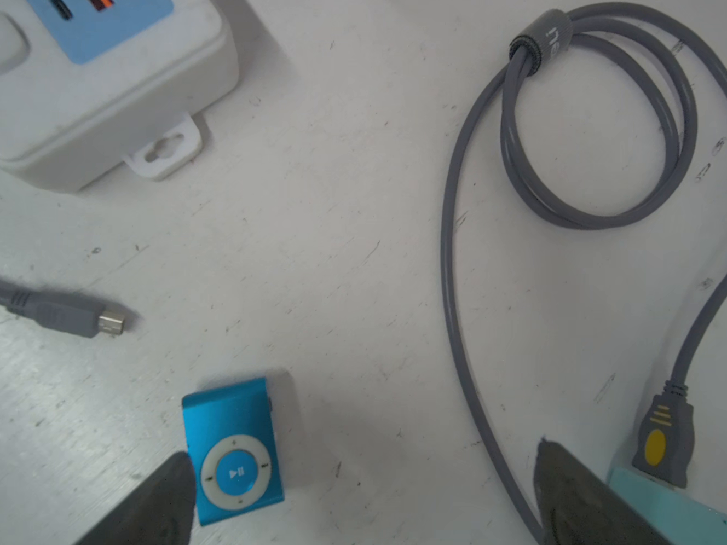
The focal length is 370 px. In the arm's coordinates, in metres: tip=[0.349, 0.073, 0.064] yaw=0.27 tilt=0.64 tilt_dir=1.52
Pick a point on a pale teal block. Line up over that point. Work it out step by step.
Pale teal block: at (675, 520)
Spot straight below the gripper: (314, 412)
Error right in the picture ≈ 0.140 m
Error up in the picture ≈ -0.038 m
Picture right, in the arm's axes = (cos(yaw), sin(yaw)) = (cos(0.27), sin(0.27)) = (0.964, 0.267)
Picture up, in the arm's axes = (-sin(yaw), cos(yaw)) = (-0.267, 0.964)
Move = error right · picture right + error up · picture up = 0.140 · (0.964, 0.267) + (-0.038) · (-0.267, 0.964) = (0.145, 0.001) m
New position = tip + move = (0.349, 0.073) + (0.145, 0.001) = (0.494, 0.074) m
Length of the move = √(0.145² + 0.001²) = 0.145 m
Lined up before moving (within 0.02 m)? 0.145 ≥ 0.02, so no
